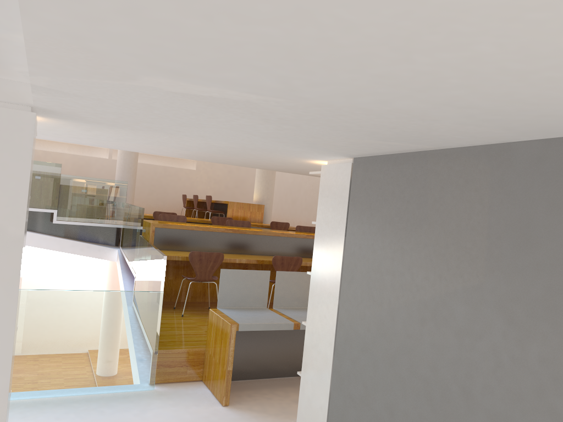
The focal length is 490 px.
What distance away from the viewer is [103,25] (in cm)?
101

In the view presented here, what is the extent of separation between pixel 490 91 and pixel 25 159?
185cm

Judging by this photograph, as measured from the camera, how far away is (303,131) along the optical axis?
209cm

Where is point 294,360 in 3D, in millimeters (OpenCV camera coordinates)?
(121, 1346, 4395)

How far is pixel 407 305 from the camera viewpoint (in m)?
2.30

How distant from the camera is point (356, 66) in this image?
3.68 feet

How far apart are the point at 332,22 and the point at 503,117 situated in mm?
840

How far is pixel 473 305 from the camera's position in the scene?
1.96 m

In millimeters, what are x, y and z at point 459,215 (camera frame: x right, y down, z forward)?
(752, 20, 2062)

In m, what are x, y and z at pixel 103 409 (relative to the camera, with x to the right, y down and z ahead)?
(-1.23, 1.37, 3.36)

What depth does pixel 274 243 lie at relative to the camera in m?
6.42

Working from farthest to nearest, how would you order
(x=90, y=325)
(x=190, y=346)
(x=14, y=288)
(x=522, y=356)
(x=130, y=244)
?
(x=130, y=244)
(x=190, y=346)
(x=90, y=325)
(x=14, y=288)
(x=522, y=356)

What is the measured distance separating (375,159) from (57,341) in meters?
2.56

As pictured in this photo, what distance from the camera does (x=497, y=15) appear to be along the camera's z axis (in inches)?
31.0

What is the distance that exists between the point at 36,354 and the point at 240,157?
6.50ft

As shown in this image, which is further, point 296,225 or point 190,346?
point 296,225

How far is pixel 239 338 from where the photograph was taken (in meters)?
4.15

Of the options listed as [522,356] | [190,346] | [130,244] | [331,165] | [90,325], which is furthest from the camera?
[130,244]

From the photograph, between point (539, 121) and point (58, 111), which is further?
point (58, 111)

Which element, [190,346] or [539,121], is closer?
[539,121]

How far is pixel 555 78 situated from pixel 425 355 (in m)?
1.44

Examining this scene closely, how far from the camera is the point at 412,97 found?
1.35m

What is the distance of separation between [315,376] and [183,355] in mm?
1427
